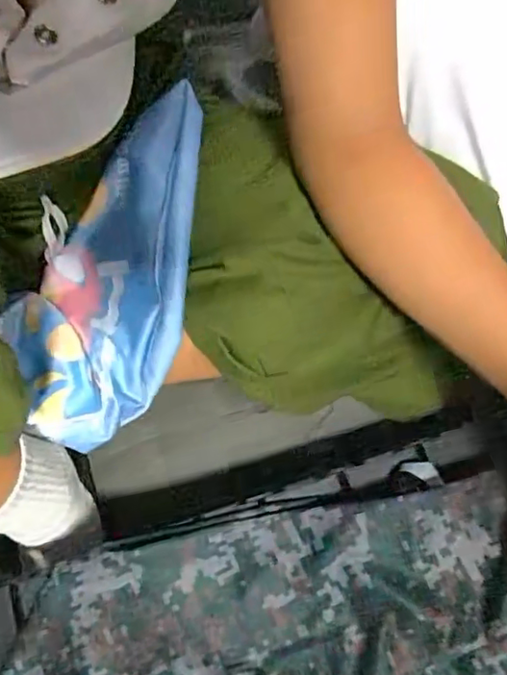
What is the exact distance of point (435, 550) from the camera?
1.225ft

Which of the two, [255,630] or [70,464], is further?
[70,464]

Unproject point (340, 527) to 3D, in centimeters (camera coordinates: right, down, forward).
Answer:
(5.5, 12.2, 36.8)

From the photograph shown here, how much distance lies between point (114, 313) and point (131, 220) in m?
0.076

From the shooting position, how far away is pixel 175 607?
0.371 meters

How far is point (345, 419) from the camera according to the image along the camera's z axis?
489mm

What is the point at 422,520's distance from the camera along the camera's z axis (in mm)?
367

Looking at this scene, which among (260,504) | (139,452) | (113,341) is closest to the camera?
(260,504)

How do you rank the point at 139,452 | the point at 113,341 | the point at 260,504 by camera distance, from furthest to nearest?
1. the point at 139,452
2. the point at 113,341
3. the point at 260,504

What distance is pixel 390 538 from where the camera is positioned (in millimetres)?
365

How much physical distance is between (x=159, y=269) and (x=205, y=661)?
26.6 centimetres

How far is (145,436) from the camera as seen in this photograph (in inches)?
19.70

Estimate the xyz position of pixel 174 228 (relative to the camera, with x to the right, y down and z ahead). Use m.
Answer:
(-0.058, -0.079, 0.422)

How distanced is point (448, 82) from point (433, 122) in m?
0.028

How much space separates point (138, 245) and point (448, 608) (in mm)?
325

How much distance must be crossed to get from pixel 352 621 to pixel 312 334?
0.188 m

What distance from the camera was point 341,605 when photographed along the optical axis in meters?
0.367

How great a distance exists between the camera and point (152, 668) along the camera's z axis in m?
0.349

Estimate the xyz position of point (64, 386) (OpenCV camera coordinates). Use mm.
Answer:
(-144, 37, 437)

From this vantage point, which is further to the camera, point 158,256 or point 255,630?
point 158,256

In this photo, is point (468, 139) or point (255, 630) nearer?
point (255, 630)

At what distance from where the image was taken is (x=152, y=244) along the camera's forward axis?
1.401 feet

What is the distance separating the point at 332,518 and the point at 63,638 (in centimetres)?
18.5
